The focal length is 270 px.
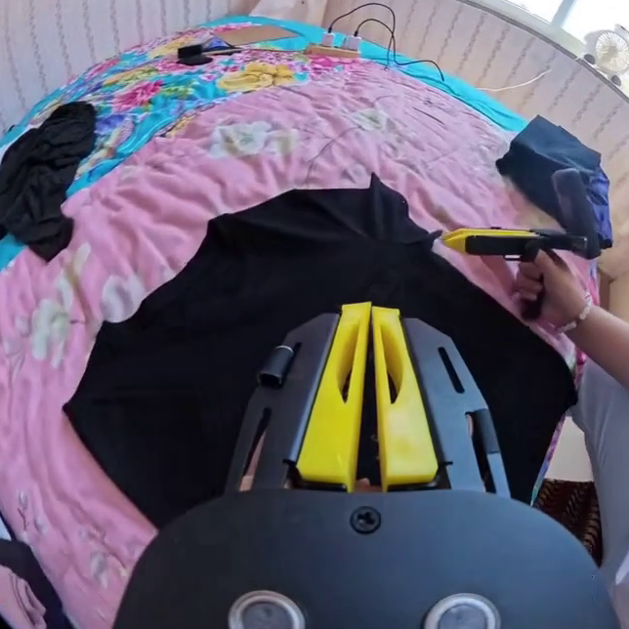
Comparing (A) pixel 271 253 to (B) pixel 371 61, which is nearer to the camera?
(A) pixel 271 253

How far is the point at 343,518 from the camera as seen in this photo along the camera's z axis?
0.047 meters

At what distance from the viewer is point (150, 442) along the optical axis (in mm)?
240

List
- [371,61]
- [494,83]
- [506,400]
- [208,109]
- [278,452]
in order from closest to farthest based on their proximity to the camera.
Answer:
[278,452]
[506,400]
[208,109]
[371,61]
[494,83]

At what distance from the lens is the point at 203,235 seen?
1.092 ft

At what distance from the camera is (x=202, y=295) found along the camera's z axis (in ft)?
0.984

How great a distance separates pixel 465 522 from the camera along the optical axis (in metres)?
0.040

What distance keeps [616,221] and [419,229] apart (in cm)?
149.2

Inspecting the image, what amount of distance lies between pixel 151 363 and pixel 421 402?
0.927 feet

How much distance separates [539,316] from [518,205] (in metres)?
0.252

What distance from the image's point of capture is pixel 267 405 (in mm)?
81

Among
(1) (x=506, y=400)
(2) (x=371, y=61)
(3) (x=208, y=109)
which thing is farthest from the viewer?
(2) (x=371, y=61)

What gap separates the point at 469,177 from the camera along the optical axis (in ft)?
1.338

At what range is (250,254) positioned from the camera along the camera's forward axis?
0.322 m

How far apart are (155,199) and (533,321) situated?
0.550m

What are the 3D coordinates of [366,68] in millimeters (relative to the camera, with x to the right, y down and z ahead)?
(111, -728, 608)

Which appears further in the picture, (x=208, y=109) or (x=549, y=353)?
(x=208, y=109)

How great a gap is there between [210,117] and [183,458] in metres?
0.549

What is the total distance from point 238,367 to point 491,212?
43.6 centimetres

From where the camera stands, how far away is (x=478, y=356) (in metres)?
0.271

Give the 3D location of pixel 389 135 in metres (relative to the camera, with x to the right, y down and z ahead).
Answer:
(0.127, -0.342, 0.441)

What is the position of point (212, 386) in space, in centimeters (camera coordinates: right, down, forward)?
(-10.3, 7.0, 26.5)
